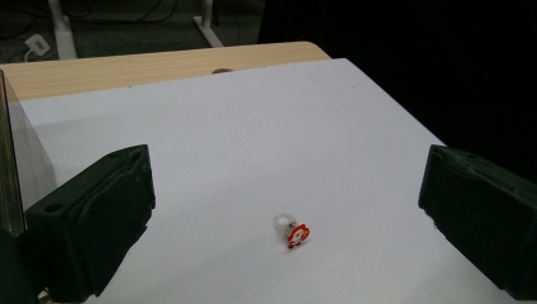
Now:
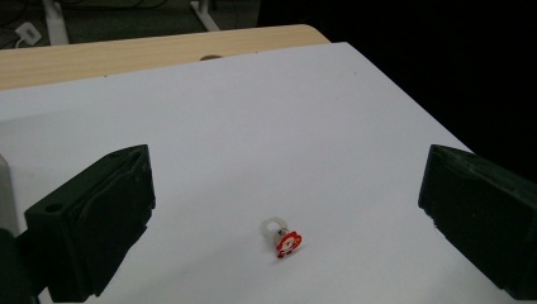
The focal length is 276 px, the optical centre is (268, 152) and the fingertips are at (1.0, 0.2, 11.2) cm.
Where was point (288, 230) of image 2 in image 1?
[298, 223]
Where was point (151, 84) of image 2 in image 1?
[170, 94]
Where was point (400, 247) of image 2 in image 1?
[399, 243]
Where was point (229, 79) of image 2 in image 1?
[240, 90]
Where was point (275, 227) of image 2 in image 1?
[285, 221]
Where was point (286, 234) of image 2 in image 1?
[296, 227]
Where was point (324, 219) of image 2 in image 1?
[329, 216]
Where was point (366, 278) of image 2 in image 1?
[368, 268]
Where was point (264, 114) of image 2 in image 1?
[271, 123]
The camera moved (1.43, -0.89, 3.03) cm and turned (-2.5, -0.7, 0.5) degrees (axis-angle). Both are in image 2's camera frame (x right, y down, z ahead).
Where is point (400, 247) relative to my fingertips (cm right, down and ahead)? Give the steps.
Same point in image 1: (399, 243)
Lens distortion: small
Without the rotation = (399, 243) rotated by (2.5, 0.7, -0.5) degrees = (402, 229)
Disparity in y = 229 − 247 = -18 px
Pixels from centre = 229 − 152 = 77 px
Depth = (focal length × move down − pixels from centre × move ahead) ÷ disparity = (276 × (-0.89) − 77 × 3.03) ÷ (-18) = (-245.64 − 233.31) ÷ (-18) = -478.95 ÷ (-18) = 26.6 cm
Right of the camera ≈ 12.9 cm
Down from the camera ≈ 9.3 cm
From the fingertips = (right, down, depth) − fingertips = (12.9, 9.3, 26.6) − (1.0, 0.2, 11.2) = (11.9, 9.1, 15.4) cm
Between the fingers? no
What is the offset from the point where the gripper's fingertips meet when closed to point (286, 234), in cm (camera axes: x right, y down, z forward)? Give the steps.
Same point in image 1: (296, 227)
Lens distortion: small
Without the rotation = (296, 227) rotated by (2.5, 0.7, -0.5) degrees = (300, 214)
Disparity in y = 214 − 234 = -20 px
Pixels from centre = 214 − 152 = 62 px
Depth = (focal length × move down − pixels from centre × move ahead) ÷ disparity = (276 × (-0.89) − 62 × 3.03) ÷ (-20) = (-245.64 − 187.86) ÷ (-20) = -433.5 ÷ (-20) = 21.7 cm
Right of the camera = (x − centre x) × depth ÷ focal length = (286 − 268) × 21.7 ÷ 276 = 1.4 cm
Down from the camera = (y − centre y) × depth ÷ focal length = (234 − 152) × 21.7 ÷ 276 = 6.4 cm
From the fingertips = (right, down, depth) − fingertips = (1.4, 6.4, 21.7) − (1.0, 0.2, 11.2) = (0.4, 6.2, 10.5) cm
Between the fingers? no
